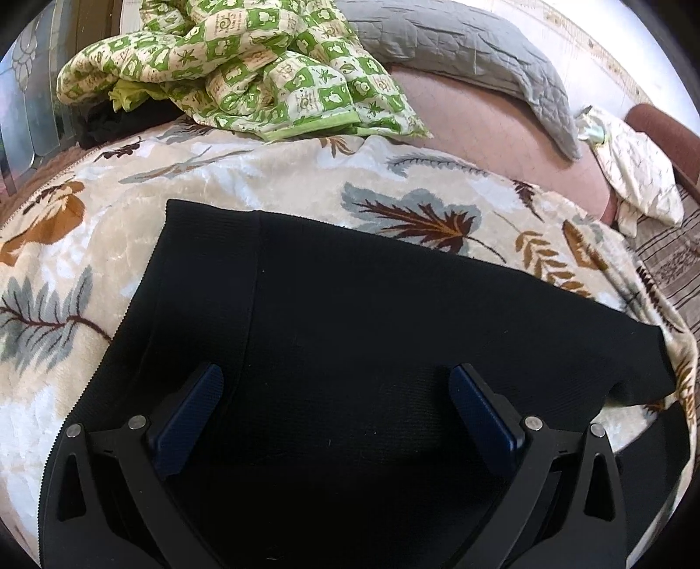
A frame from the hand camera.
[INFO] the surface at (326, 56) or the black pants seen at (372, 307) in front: The black pants seen at (372, 307).
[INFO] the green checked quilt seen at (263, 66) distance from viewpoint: 10.7 inches.
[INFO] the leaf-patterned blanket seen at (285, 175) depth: 8.7 inches.
